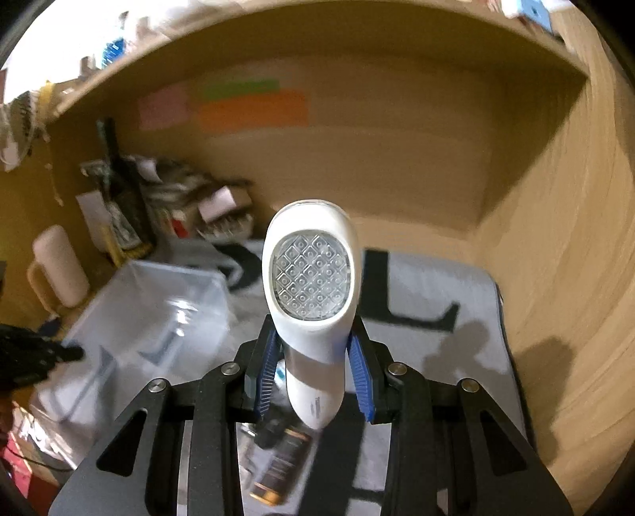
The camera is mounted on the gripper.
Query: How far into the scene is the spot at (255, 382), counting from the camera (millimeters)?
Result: ~73 millimeters.
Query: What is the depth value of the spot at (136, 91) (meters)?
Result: ~0.341 meters.
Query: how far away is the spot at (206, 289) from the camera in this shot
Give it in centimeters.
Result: ~27.5 centimeters.
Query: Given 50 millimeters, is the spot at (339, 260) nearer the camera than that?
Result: Nope.
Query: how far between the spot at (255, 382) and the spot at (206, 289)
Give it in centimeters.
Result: ~22.9 centimeters.
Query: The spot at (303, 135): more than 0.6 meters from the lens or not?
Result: Nope.
